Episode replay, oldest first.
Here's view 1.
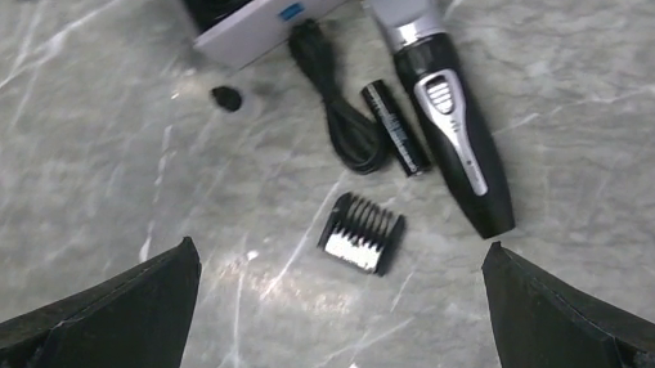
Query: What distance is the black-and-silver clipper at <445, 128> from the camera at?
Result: 29.4 cm
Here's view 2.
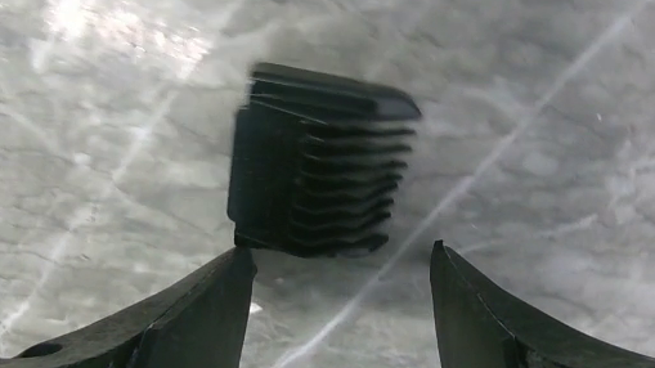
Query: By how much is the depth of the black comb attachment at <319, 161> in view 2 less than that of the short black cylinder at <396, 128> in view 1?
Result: 20.1 cm
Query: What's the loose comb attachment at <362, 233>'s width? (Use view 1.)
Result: 4.8 cm
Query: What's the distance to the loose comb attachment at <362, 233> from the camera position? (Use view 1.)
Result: 33.6 cm
